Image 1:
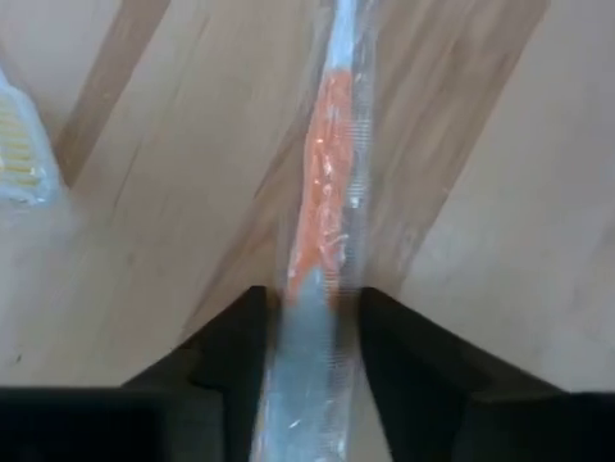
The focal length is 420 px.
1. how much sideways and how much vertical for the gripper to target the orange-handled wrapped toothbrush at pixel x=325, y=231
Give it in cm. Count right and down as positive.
(0.0, -2.5)
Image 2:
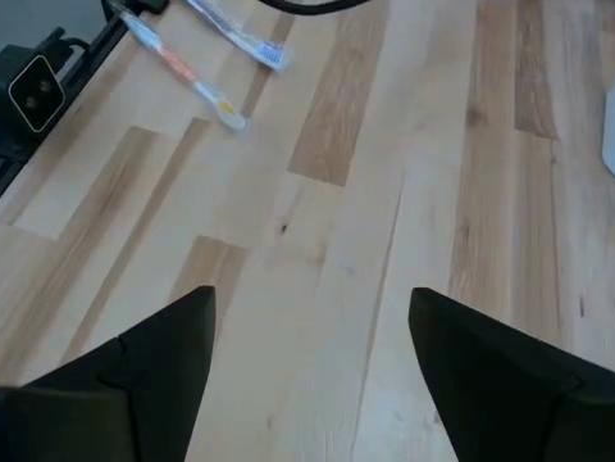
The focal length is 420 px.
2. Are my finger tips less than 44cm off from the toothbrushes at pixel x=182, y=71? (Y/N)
Y
